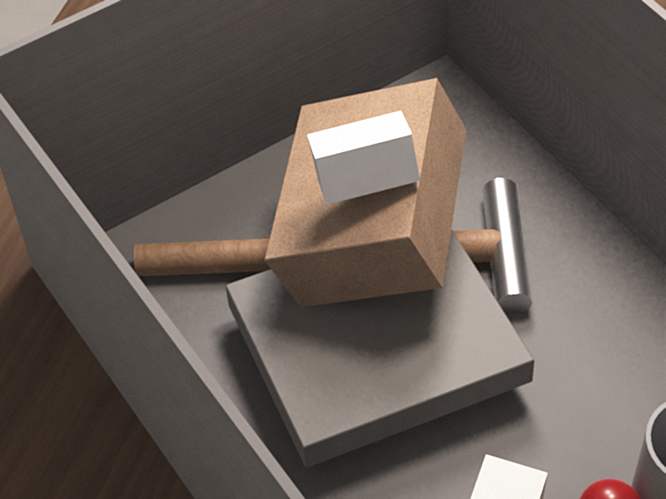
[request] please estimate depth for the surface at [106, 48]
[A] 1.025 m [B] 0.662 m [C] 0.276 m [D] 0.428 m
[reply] A
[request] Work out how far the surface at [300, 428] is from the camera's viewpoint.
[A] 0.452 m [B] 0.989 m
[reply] B
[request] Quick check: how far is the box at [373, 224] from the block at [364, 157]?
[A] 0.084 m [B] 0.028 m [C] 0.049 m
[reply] C
